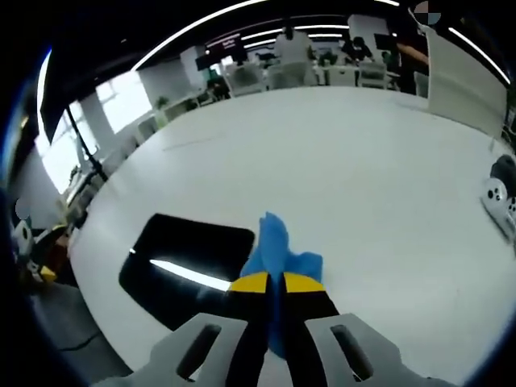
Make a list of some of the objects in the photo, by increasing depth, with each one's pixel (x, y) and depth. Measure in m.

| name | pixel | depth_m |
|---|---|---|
| black tablet | [177, 269] | 0.188 |
| office chair | [297, 74] | 1.531 |
| office chair | [245, 79] | 1.768 |
| office chair | [373, 74] | 1.919 |
| green potted plant | [328, 57] | 2.068 |
| office chair | [171, 113] | 3.224 |
| green potted plant | [162, 101] | 3.264 |

